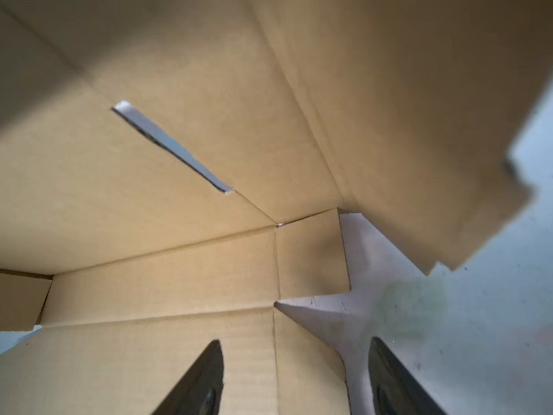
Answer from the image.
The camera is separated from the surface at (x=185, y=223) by 16.2 centimeters.
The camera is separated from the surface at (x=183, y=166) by 10.7 centimeters.
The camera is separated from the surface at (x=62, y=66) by 6.8 centimeters.
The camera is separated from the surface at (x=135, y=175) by 11.2 centimeters.
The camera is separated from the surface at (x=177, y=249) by 20.2 centimeters.
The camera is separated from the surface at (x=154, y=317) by 19.5 centimeters.
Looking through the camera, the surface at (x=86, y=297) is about 24.1 centimeters away.
